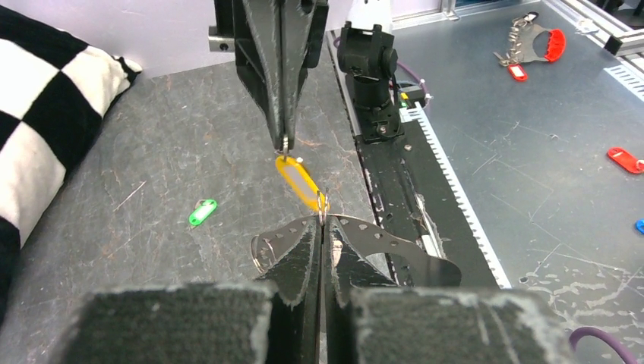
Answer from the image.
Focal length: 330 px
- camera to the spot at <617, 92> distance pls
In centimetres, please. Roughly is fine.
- Looking through the camera, the spot at <617, 92> is about 54 cm away.
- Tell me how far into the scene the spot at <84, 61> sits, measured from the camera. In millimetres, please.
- From where the picture was taken, the spot at <84, 61> is about 640 mm away.
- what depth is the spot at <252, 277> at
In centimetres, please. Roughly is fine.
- The camera is separated from the spot at <252, 277> by 43 cm.
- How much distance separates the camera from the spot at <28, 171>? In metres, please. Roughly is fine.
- The z-distance from the camera to the spot at <28, 171> is 0.48 m.
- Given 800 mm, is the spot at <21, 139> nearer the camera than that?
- Yes.
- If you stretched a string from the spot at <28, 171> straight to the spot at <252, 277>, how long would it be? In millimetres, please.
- A string stretched from the spot at <28, 171> to the spot at <252, 277> would measure 373 mm.
